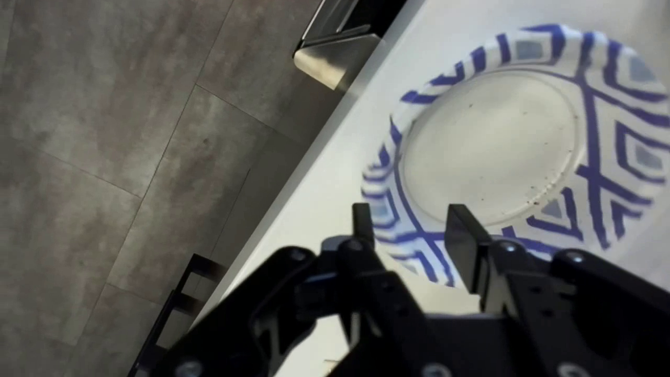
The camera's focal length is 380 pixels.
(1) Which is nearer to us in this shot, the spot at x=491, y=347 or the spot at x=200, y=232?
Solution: The spot at x=491, y=347.
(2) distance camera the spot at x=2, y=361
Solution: ~67.0 inches.
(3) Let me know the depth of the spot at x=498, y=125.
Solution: ~8.5 inches.
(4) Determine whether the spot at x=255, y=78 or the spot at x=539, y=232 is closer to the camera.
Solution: The spot at x=539, y=232.
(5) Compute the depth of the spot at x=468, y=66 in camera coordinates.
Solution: ~7.5 inches.
